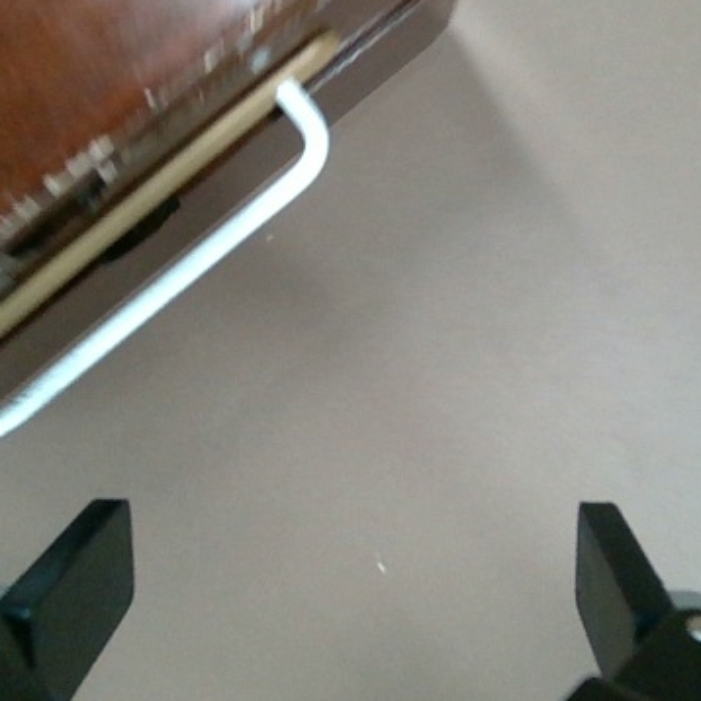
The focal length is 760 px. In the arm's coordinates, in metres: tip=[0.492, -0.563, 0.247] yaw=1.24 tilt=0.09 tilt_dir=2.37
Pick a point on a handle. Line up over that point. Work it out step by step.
Handle: at (141, 306)
Going straight down, the gripper lands at: (366, 367)
Error right in the image: about -0.072 m
Error up in the image: about 0.046 m
Image right, in the arm's axes = (cos(yaw), sin(yaw)) = (cos(1.24), sin(1.24)) = (0.325, 0.946)
Image up, in the arm's axes = (-sin(yaw), cos(yaw)) = (-0.946, 0.325)
Move = error right * image right + error up * image up = -0.072 * (0.325, 0.946) + 0.046 * (-0.946, 0.325) = (-0.067, -0.053) m
Goal = tip + move = (0.492, -0.563) + (-0.067, -0.053) = (0.425, -0.616) m
Length of the move = sqrt((-0.067)^2 + (-0.053)^2) = 0.085 m
Lined up before the move (within 0.02 m)? 0.085 >= 0.02, so no
